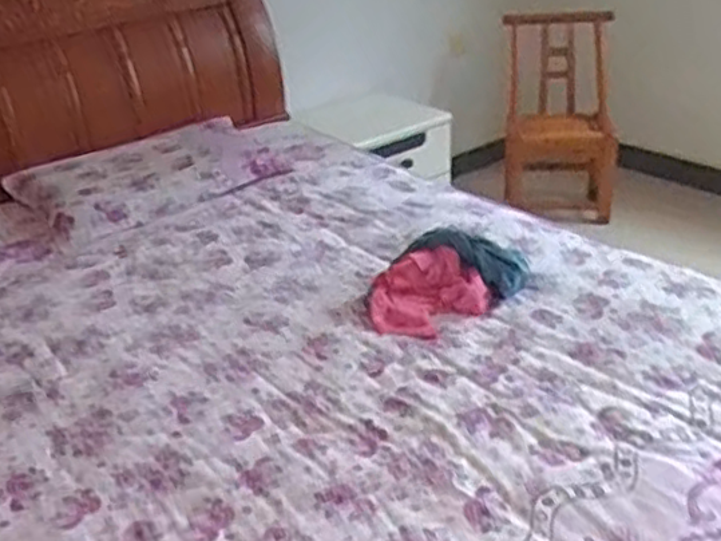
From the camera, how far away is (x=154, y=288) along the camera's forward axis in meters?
1.965

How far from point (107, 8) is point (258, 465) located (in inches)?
73.94

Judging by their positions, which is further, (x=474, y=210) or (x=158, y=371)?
(x=474, y=210)

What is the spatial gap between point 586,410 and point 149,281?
1.086 metres

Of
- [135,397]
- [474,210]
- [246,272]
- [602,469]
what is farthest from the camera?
[474,210]

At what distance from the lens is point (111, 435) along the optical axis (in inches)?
56.01

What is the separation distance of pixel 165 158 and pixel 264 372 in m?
1.200

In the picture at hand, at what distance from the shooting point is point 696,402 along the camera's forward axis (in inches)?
57.57

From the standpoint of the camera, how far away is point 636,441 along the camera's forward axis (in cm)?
136.6

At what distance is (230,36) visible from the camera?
2.793m

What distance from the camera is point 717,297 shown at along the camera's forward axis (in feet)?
5.741

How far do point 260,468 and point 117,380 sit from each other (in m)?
0.411

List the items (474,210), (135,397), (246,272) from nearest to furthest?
(135,397)
(246,272)
(474,210)

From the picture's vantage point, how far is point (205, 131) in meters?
2.887

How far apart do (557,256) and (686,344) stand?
0.459 metres

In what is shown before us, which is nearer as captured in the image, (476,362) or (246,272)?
(476,362)

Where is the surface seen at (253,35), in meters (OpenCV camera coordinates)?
(-0.359, -0.787, 2.752)

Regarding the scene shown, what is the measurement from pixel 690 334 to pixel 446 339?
47.3 centimetres

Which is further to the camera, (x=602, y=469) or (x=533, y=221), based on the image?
(x=533, y=221)

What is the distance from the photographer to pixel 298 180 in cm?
251.0

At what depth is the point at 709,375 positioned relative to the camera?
152.9 centimetres

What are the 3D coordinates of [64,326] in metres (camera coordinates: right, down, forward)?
(-0.658, 0.124, 1.806)

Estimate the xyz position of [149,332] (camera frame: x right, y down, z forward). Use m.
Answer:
(-0.460, 0.135, 1.777)
